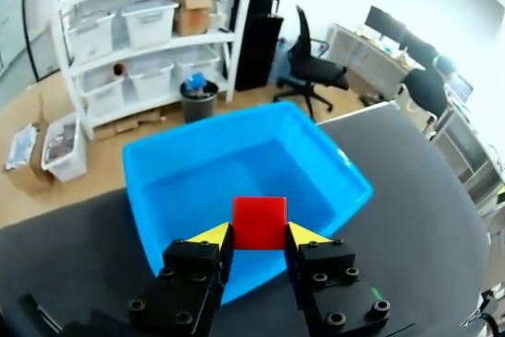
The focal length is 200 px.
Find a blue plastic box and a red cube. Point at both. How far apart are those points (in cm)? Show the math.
Blue plastic box: at (177, 228), depth ≈ 19.4 cm
Red cube: at (260, 221), depth ≈ 11.0 cm
Gap in the image plane ≈ 10.3 cm
Depth gap = 19.4 - 11.0 = 8.4 cm
Total distance = sqrt(gap in the image plane^2 + depth gap^2) = sqrt(10.3^2 + 8.4^2) = 13.3 cm
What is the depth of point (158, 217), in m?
0.193
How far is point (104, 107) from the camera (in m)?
0.953
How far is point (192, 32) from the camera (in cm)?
96.8
